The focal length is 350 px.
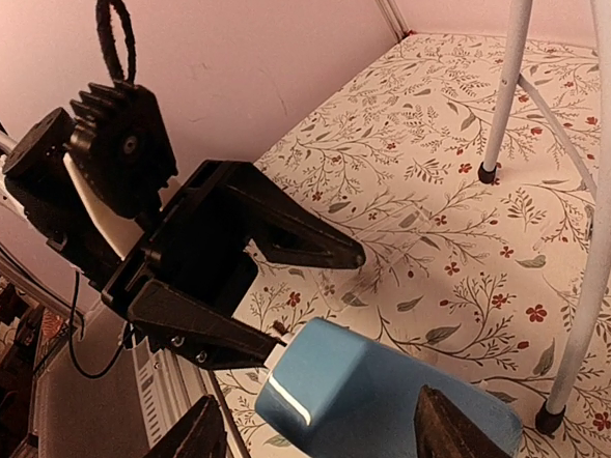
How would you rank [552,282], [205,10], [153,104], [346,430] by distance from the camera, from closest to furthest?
[346,430] → [153,104] → [552,282] → [205,10]

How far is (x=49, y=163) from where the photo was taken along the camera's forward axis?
0.549 feet

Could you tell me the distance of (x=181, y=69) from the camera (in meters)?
0.607

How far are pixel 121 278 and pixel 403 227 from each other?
296 millimetres

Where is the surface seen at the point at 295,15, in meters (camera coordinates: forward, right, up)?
(0.658, -0.025, 0.455)

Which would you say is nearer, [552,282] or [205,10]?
[552,282]

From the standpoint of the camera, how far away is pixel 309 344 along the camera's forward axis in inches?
4.07

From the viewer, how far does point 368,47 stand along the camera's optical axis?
2.514 feet

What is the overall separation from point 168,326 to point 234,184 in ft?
0.253

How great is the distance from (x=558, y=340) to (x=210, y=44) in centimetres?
70.9

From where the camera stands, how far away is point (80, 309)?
0.686m

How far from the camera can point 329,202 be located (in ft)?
1.556

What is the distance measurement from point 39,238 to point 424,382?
77.1 centimetres

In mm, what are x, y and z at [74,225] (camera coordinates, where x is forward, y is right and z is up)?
(193, -148, 2)

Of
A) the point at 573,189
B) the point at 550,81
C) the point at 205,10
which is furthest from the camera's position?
the point at 205,10

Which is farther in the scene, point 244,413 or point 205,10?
point 205,10

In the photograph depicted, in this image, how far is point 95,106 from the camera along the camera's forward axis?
0.104m

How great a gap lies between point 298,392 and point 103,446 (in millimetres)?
512

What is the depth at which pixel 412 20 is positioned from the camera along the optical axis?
705mm

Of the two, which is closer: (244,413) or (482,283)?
(482,283)

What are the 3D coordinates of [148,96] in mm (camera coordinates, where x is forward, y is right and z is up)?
(117, -58, 49)

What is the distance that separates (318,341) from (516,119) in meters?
0.419

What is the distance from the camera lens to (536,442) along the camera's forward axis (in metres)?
0.179
